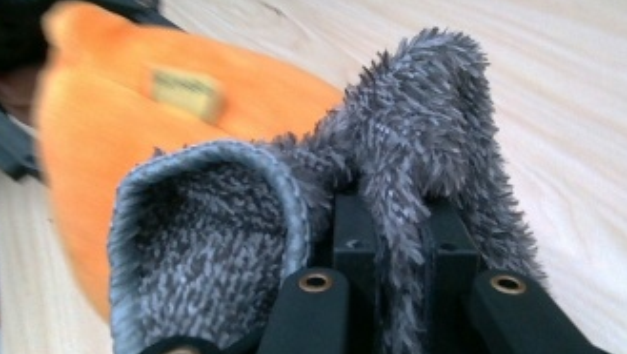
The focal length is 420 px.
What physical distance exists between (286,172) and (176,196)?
26mm

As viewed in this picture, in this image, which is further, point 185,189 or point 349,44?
point 349,44

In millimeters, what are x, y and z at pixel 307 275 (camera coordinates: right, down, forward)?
(-1, 17, 71)

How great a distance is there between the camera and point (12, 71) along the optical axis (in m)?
0.211

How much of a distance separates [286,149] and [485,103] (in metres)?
0.047

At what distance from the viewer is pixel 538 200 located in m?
0.190

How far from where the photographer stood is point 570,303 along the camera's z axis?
155mm

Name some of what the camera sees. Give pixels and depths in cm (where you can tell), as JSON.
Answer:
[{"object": "grey cloth", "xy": [420, 149], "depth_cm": 8.5}, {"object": "toy", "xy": [136, 113]}]

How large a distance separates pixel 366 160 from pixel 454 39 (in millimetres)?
34

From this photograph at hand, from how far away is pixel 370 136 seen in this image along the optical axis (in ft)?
0.296

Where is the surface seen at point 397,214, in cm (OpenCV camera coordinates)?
(1.7, 0.7, 8.1)

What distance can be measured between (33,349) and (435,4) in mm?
354

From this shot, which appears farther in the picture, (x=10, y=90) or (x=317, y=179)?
(x=10, y=90)

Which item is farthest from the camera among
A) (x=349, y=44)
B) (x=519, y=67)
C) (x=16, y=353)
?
(x=349, y=44)

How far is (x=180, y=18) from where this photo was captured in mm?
437

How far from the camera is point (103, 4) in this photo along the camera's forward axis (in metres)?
0.190

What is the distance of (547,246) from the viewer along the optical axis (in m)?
0.174

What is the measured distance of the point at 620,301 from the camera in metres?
0.150
